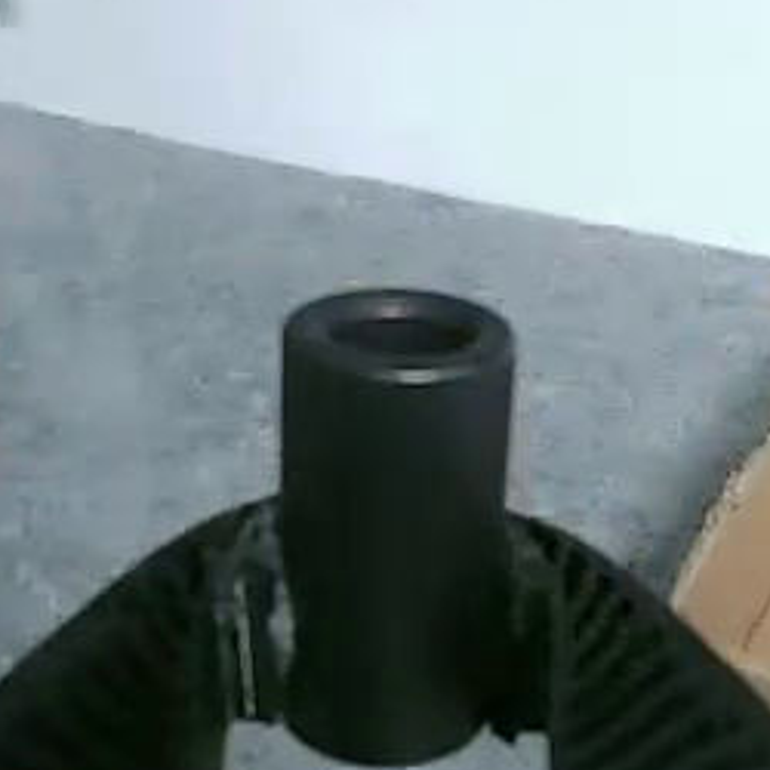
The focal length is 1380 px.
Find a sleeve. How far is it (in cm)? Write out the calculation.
Position in the image: (398, 518)
Edges: (390, 765), (395, 291)
Size in pixels = sqrt((395 - 390)^2 + (765 - 291)^2) = 474 px
Real size ≈ 3.8 cm
Depth = focal length * real size / size in pixels = 1380 * 3.8 / 474 = 11.1 cm
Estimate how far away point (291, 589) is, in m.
0.11
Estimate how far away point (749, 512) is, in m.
0.29
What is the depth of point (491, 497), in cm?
10.8
